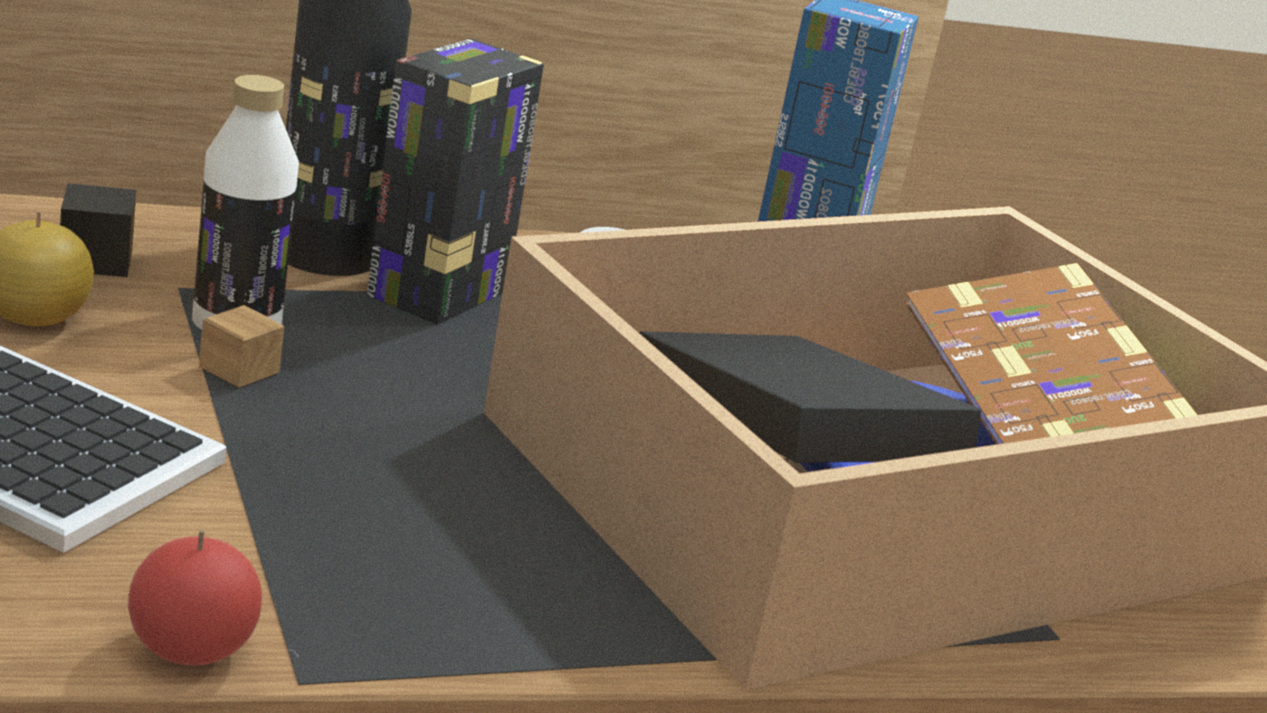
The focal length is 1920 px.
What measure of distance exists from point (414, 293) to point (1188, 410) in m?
0.512

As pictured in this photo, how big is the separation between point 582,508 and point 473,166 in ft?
0.915

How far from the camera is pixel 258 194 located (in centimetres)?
119.2

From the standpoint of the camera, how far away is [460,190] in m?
1.266

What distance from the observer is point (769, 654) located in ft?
3.208

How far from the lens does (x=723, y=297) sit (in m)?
1.247

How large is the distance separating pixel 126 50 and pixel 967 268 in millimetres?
711

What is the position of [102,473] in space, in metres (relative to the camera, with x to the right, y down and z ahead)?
(-0.284, 0.063, 1.029)

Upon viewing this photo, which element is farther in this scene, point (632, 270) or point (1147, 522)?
point (632, 270)

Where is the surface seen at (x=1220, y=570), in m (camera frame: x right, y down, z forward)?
(0.353, 0.129, 1.157)

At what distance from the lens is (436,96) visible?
1.248m

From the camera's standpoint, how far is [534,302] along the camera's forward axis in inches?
44.67

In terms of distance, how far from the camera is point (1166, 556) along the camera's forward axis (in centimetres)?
112.1

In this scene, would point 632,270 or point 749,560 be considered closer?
point 749,560

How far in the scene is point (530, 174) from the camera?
1.709 meters

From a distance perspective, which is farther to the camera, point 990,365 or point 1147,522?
point 990,365

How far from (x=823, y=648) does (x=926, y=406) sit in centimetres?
14.0
